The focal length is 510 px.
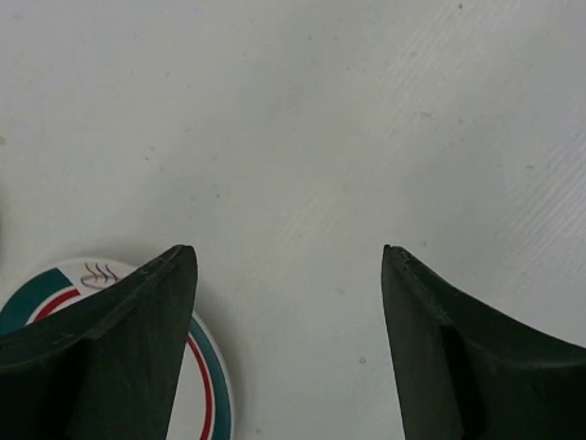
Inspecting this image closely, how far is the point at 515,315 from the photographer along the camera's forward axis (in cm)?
29.8

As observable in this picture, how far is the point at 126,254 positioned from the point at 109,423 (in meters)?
0.288

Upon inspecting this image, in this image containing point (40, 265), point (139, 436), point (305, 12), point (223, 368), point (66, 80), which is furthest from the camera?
point (40, 265)

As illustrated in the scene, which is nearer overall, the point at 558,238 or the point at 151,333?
the point at 151,333

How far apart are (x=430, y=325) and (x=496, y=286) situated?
229mm

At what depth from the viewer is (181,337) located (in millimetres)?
135

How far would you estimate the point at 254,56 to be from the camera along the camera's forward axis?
32.1 cm

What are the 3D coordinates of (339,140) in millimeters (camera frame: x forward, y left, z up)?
(313, -29, 50)

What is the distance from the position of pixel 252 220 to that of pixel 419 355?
0.239 m

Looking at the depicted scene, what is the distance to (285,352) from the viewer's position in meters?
0.340

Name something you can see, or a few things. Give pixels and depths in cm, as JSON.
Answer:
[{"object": "green-rimmed plate", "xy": [215, 414], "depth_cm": 34.7}]

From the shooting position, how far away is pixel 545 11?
27.4 centimetres

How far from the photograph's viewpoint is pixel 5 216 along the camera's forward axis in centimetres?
38.6

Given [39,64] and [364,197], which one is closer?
[364,197]

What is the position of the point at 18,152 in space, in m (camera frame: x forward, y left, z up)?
(0.377, 0.204, 0.051)

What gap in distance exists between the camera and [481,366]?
0.219 feet

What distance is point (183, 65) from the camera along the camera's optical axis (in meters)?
0.334

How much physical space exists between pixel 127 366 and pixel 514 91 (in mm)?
265
